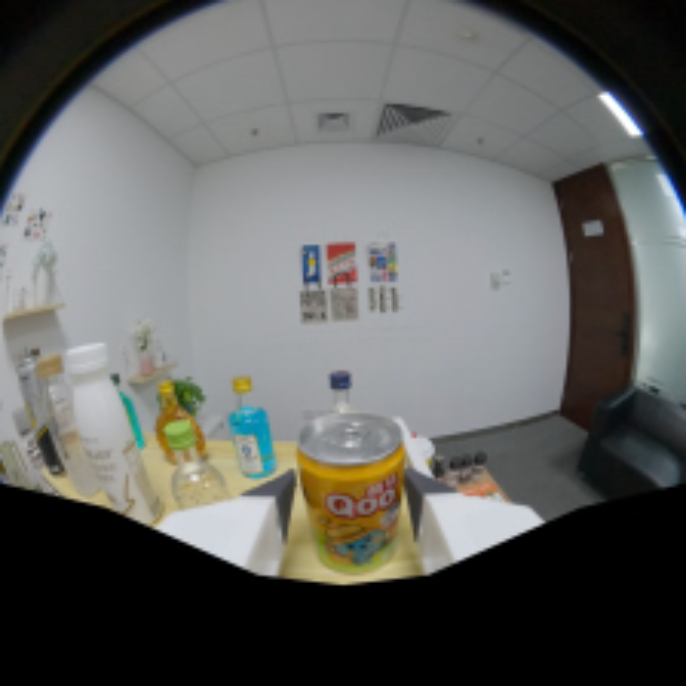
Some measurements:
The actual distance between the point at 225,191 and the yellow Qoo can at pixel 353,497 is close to 90.3 inches.
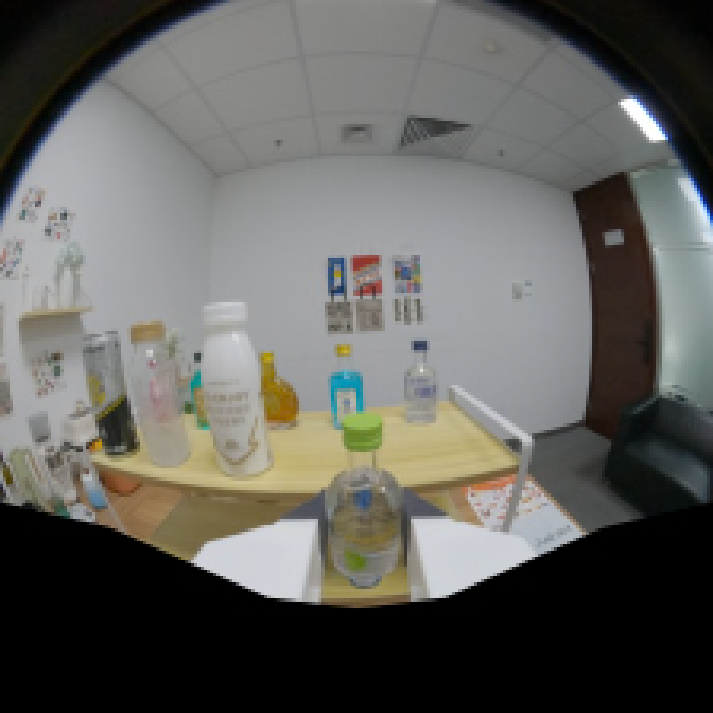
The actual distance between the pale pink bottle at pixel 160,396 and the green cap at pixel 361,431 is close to 8.3 inches.
